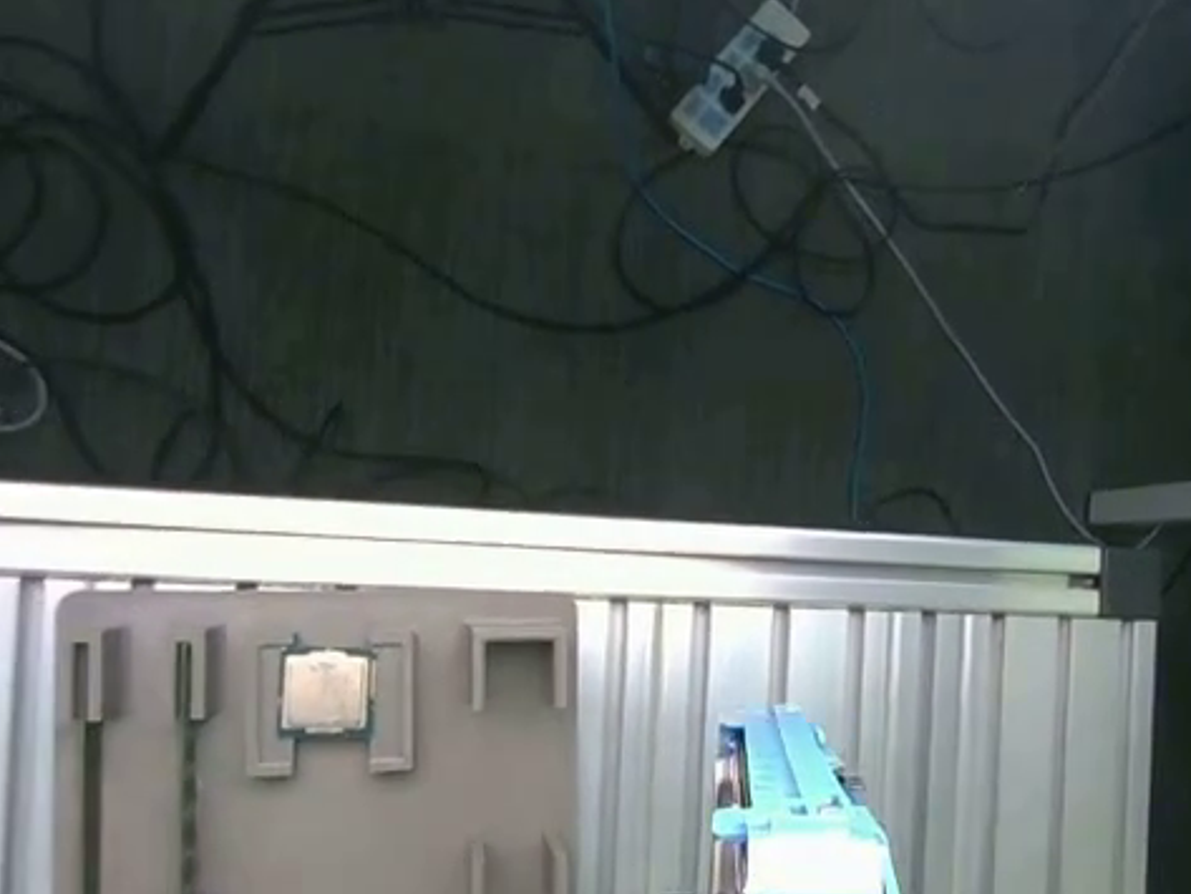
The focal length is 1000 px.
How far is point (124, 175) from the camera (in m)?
1.097
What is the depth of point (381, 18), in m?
1.161
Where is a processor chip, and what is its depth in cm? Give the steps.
Position in the image: (328, 686)
Endpoints: (280, 691), (371, 691)
Apparent size = 371 - 280 = 91 px
Physical size ~ 3.5 cm
Distance from the camera = focal length * physical size / apparent size = 1000 * 3.5 / 91 = 38.5 cm
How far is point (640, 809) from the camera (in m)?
0.458
